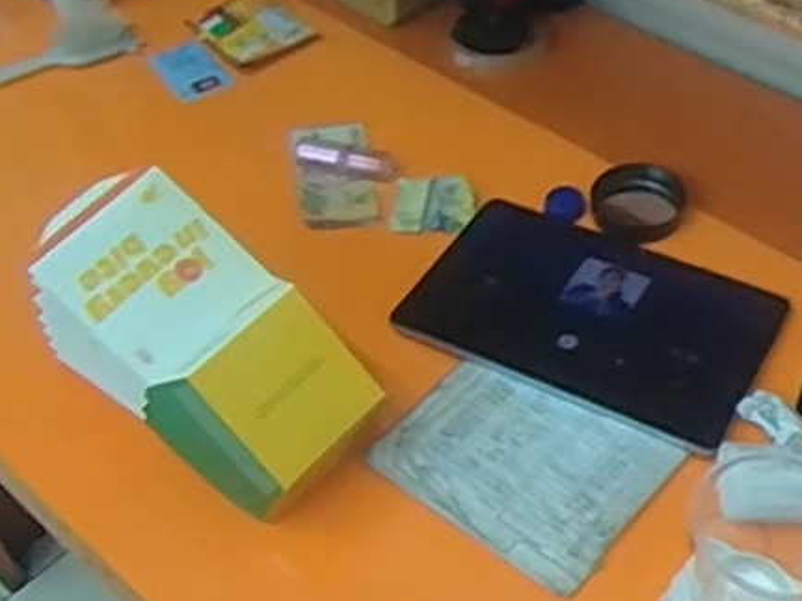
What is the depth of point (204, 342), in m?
0.617
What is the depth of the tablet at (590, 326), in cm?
76.8
